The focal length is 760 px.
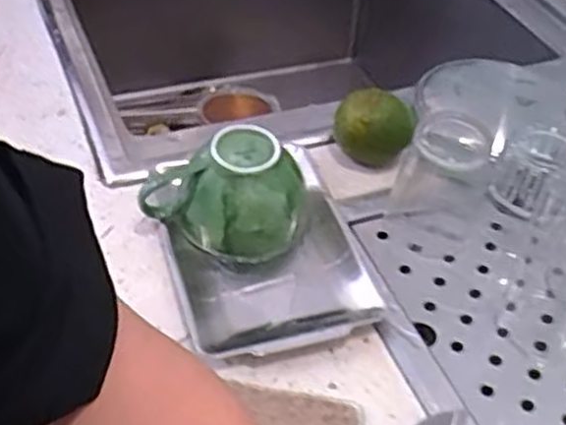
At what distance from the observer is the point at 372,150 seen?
0.66m

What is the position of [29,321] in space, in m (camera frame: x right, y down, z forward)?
(-0.085, 0.037, 0.262)

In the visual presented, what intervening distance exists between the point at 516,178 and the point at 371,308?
0.625ft

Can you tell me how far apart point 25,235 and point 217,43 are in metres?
1.19

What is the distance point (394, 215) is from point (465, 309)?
105 mm

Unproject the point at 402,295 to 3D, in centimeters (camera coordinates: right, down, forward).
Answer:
(9.0, 6.3, 56.8)

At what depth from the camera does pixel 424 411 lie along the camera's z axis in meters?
0.49

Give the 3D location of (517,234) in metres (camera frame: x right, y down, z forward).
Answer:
(0.196, 0.018, 0.622)

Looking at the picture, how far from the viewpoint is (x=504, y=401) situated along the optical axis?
0.50 m

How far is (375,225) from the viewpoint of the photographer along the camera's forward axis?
619 millimetres

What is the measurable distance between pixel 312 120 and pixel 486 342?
0.28 meters

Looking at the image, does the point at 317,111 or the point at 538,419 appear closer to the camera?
the point at 538,419

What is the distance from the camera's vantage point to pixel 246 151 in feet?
1.91

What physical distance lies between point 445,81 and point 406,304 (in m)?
0.30

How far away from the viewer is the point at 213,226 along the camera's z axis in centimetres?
58.3

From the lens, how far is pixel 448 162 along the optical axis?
1.786 ft

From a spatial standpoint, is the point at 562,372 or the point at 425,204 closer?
the point at 562,372

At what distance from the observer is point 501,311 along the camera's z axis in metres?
0.56

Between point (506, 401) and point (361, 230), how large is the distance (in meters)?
0.18

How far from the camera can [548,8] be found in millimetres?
986

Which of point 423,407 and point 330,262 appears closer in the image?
point 423,407

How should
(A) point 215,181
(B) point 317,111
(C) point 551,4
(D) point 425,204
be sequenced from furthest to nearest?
(C) point 551,4, (B) point 317,111, (D) point 425,204, (A) point 215,181

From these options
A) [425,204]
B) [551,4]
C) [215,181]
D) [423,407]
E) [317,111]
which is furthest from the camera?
[551,4]
